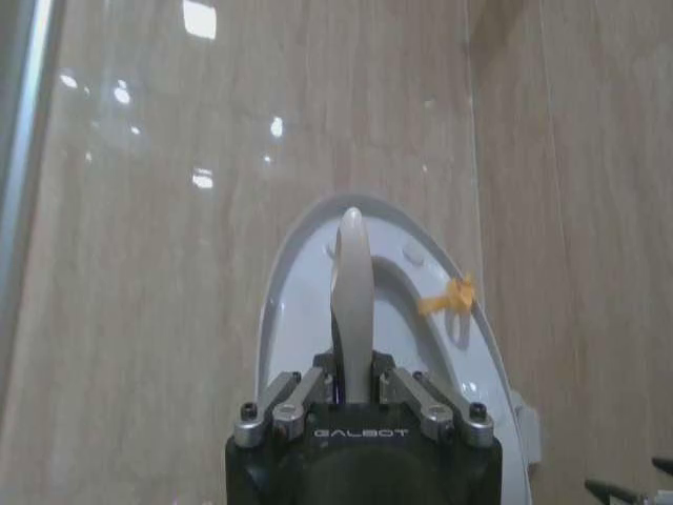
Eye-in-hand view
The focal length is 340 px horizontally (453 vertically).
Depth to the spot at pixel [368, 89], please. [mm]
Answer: Around 967 mm.
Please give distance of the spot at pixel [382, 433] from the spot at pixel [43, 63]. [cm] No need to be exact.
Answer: Around 84 cm.
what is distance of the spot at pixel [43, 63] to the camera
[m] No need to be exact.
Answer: Around 0.64 m.
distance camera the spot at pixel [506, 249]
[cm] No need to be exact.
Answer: Around 94 cm.
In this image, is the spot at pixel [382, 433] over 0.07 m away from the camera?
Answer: Yes.
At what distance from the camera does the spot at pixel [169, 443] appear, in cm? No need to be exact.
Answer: Around 62 cm.
